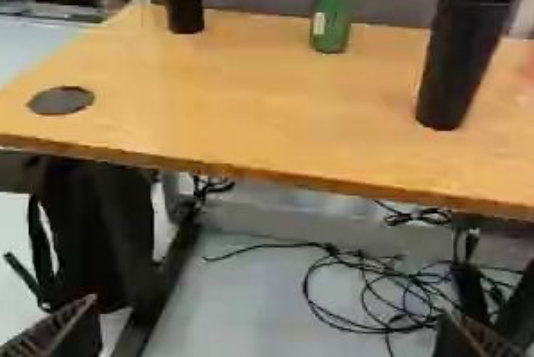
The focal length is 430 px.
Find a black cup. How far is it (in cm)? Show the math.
Location: (472, 15)
Edge pixels: (429, 47), (487, 66)
Apparent size = sqrt((487 - 429)**2 + (66 - 47)**2) = 61 px
Physical size ~ 7.2 cm
Depth = focal length * physical size / apparent size = 430 * 7.2 / 61 = 50.8 cm
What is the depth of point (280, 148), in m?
0.544
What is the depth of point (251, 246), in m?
1.342
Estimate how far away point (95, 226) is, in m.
1.014
